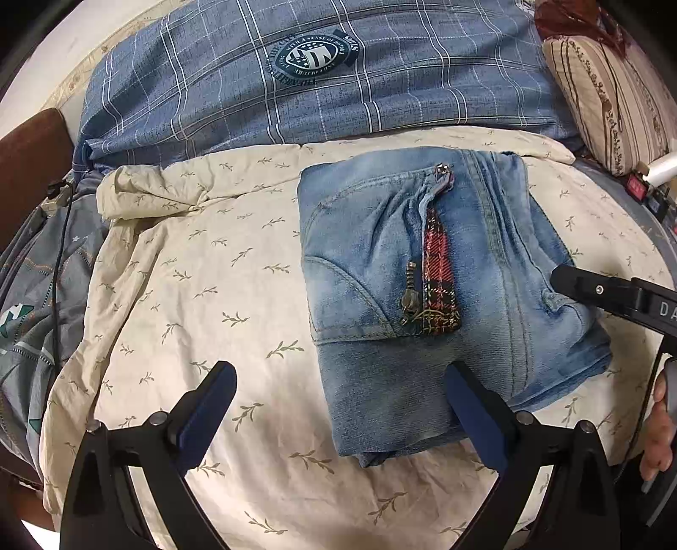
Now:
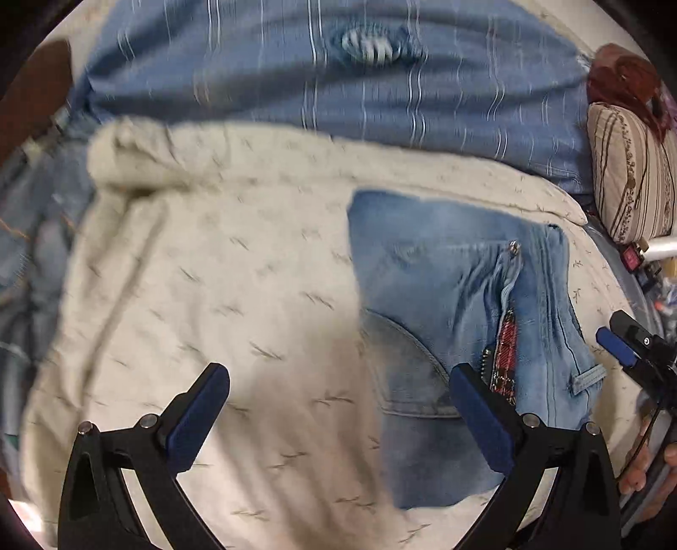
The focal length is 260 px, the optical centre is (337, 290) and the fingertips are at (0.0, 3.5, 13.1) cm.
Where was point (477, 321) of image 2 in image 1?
[396, 237]
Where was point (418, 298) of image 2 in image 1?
[336, 231]
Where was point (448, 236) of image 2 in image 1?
[370, 176]
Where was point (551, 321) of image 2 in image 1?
[508, 235]
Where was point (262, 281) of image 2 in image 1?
[235, 266]
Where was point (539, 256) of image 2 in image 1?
[480, 175]
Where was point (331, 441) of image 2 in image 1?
[284, 392]
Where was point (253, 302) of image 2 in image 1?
[226, 282]
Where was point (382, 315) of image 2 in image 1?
[309, 256]
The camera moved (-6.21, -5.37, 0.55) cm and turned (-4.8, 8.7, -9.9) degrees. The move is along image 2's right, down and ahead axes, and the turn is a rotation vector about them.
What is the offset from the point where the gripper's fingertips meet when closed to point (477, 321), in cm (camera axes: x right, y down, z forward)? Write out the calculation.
Match in image 1: (396, 237)
Lens distortion: too large to triangulate
Estimated depth ≈ 13.1 cm
Right of the camera ≈ 7.9 cm
Down from the camera ≈ 1.8 cm
From the fingertips = (right, down, depth) − fingertips = (7.9, 1.8, 13.1) − (0.0, 3.5, 13.1) = (7.9, -1.7, 0.0) cm
Between the fingers? no
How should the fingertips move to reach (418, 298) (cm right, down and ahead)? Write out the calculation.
Match in image 1: (336, 231)
Lens distortion: small
With the camera's turn undone = (336, 231) rotated by (4.8, -8.7, 9.9) degrees = (308, 204)
Parallax in x = 308 − 418 = -110 px
Pixels from centre = 308 − 337 = -29 px
Depth = (focal length × move right − pixels from centre × move ahead) / parallax = (260 × (-6.21) − (-29) × 0.55) / (-110) = (-1614.6 − (-15.95)) / (-110) = -1598.65 / (-110) = 14.5 cm
Right of the camera ≈ 4.7 cm
Down from the camera ≈ 0.5 cm
From the fingertips = (right, down, depth) − fingertips = (4.7, 0.5, 14.5) − (0.0, 3.5, 13.1) = (4.7, -3.0, 1.4) cm
Between the fingers? no
